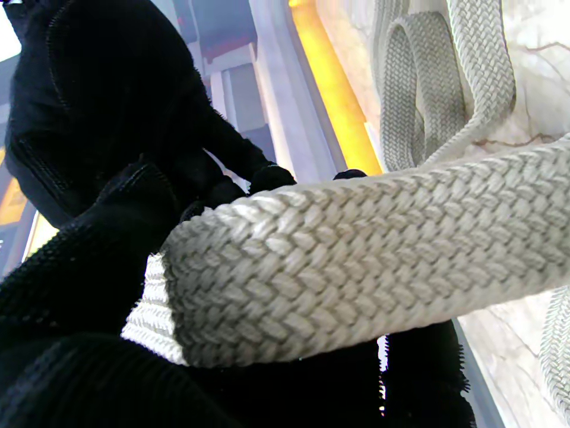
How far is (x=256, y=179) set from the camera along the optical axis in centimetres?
20.3

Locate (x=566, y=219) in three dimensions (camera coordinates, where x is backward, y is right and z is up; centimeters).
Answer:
(-10.0, 8.2, -0.2)

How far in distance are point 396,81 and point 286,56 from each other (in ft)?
1.56

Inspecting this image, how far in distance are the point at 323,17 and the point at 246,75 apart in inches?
8.31

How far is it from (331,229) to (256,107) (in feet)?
2.02

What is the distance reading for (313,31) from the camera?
2.482 ft

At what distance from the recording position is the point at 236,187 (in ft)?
0.64

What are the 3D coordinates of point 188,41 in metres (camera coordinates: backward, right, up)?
(-0.810, -0.243, 0.429)

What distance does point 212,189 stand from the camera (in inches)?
7.32

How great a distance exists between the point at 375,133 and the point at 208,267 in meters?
0.54

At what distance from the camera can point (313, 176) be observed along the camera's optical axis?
55.3 centimetres

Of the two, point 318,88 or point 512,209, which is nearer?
point 512,209

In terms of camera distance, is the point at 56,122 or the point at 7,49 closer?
the point at 56,122

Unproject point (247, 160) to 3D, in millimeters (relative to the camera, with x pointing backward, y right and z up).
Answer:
(-209, -25, 34)

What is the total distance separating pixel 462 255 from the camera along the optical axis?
9.1 centimetres

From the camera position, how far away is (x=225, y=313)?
3.11 inches

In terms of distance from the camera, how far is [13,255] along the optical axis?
527mm

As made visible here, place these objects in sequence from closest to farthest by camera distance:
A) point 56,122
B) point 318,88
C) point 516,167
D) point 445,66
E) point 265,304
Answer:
point 265,304, point 516,167, point 56,122, point 445,66, point 318,88

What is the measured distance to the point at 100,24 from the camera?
12.7 centimetres

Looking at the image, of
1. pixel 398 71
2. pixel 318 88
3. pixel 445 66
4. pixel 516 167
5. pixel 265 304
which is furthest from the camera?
pixel 318 88

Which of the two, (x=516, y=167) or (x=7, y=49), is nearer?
(x=516, y=167)

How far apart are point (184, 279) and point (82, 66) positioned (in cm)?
10.3

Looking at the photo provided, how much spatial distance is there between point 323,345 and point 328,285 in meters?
0.01
